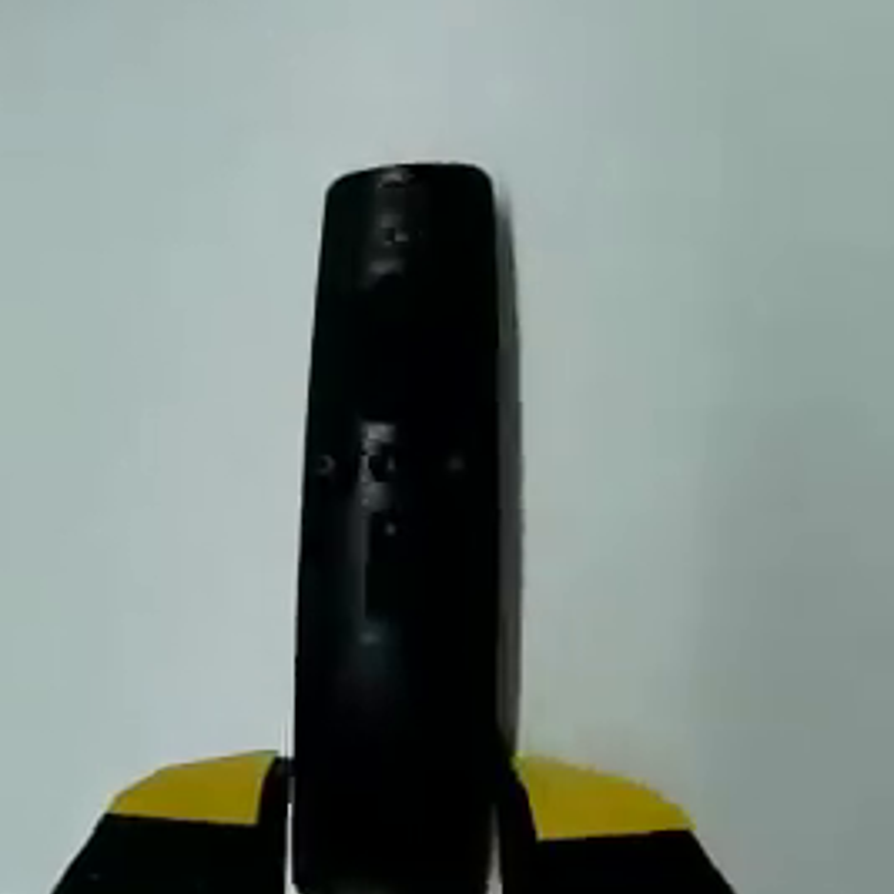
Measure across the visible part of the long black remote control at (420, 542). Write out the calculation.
Real size ≈ 3.7 cm
Endpoints: (303, 542), (500, 542)
Apparent size = 500 - 303 = 197 px
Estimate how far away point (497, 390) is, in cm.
14.0
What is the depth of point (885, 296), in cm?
13.2
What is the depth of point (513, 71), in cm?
16.8
